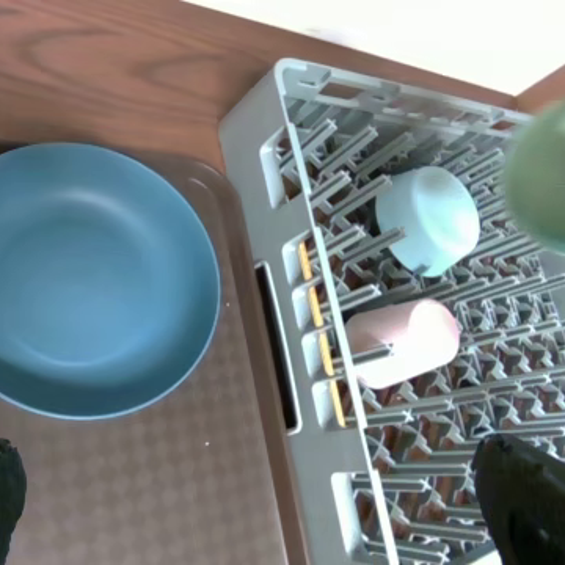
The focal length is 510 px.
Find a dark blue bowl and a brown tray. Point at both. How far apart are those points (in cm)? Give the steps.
Dark blue bowl: at (72, 281), depth: about 39.6 cm
Brown tray: at (164, 481), depth: about 38.8 cm
Gap in the image plane: about 16.8 cm
Depth gap = 39.6 - 38.8 = 0.8 cm
Straight-line distance = sqrt(gap in the image plane^2 + depth gap^2) = sqrt(16.8^2 + 0.8^2) = 16.8 cm
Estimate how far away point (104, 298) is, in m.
0.403
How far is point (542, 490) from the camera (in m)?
0.076
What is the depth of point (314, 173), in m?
0.552
